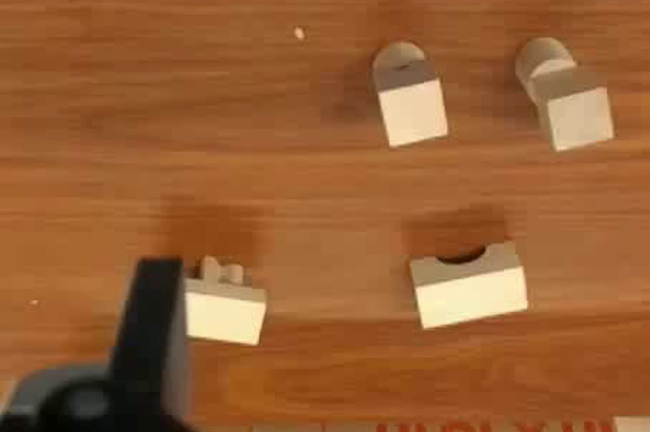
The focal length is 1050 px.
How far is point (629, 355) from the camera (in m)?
0.664
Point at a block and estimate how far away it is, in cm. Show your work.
Location: (466, 291)
Edge pixels: (415, 294), (522, 275)
Apparent size = sqrt((522 - 415)^2 + (294 - 275)^2) = 109 px
Physical size: about 6.2 cm
Distance from the camera = focal length * physical size / apparent size = 1050 * 6.2 / 109 = 59.7 cm
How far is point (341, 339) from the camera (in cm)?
65.2
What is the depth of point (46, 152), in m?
0.579
